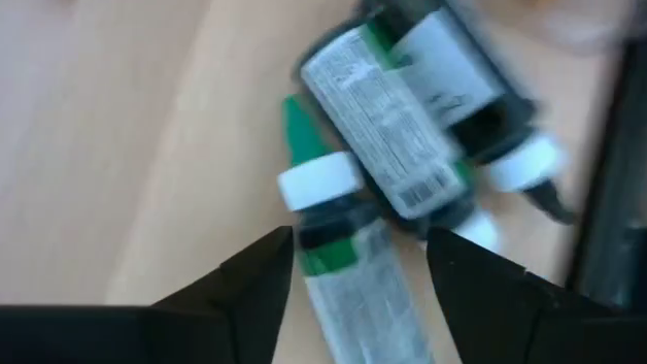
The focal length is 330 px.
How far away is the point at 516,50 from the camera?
0.155 m

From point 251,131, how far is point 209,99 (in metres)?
0.021

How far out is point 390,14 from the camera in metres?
0.112

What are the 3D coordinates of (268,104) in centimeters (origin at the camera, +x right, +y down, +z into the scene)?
(-2.3, -3.2, 13.9)

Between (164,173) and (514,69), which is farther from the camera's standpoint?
(514,69)

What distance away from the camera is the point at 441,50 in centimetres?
10.7

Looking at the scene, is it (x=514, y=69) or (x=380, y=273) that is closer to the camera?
(x=380, y=273)

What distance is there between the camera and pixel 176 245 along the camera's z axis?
5.23 inches

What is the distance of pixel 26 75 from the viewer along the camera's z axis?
5.05 inches

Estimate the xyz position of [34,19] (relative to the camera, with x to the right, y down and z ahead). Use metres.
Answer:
(-0.111, -0.063, 0.129)

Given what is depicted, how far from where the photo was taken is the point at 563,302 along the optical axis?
59 mm

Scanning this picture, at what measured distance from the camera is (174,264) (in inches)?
5.22

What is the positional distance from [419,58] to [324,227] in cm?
6.4

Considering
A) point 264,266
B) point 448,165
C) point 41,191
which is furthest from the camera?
point 41,191

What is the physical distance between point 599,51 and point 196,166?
0.199 metres

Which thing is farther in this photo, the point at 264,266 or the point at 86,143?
the point at 86,143

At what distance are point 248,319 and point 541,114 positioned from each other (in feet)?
0.525

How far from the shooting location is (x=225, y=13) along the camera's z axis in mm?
139

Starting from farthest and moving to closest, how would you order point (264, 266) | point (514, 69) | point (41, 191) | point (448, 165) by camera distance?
point (514, 69), point (41, 191), point (448, 165), point (264, 266)

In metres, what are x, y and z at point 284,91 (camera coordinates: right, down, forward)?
(-0.016, -0.038, 0.140)

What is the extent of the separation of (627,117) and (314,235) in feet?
0.550

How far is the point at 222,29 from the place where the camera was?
0.138 meters
